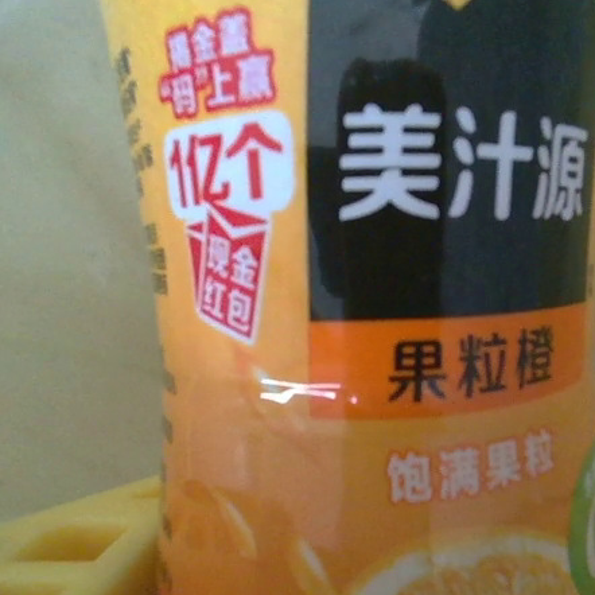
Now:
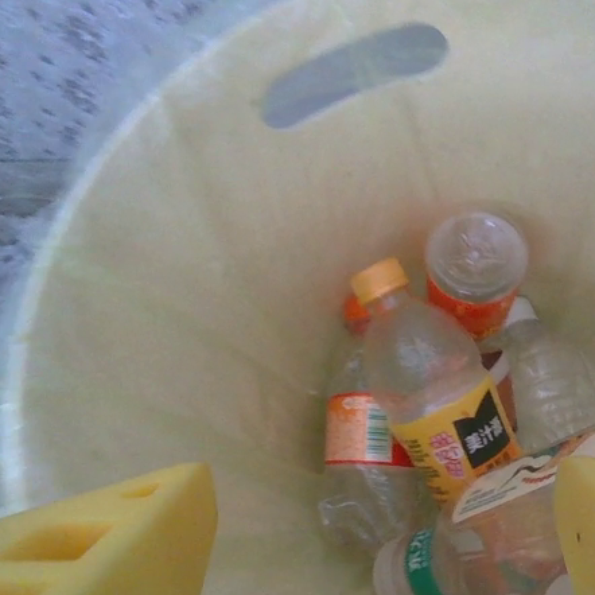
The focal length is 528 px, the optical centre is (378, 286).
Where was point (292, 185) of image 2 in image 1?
hidden
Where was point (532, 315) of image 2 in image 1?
hidden
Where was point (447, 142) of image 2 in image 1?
hidden
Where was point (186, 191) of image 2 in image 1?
[28, 162]
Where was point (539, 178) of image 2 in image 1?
hidden
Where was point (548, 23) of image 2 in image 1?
out of view
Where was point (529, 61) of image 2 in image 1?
out of view
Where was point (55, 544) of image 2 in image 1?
on the gripper
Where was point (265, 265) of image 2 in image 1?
hidden
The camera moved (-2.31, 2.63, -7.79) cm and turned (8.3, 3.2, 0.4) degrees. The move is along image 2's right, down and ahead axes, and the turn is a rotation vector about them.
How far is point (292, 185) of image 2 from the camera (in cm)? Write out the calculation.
In image 1: hidden, so can't triangulate
Depth ≈ 25.8 cm
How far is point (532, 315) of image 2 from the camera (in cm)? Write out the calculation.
In image 1: hidden, so can't triangulate
Depth ≈ 40.0 cm
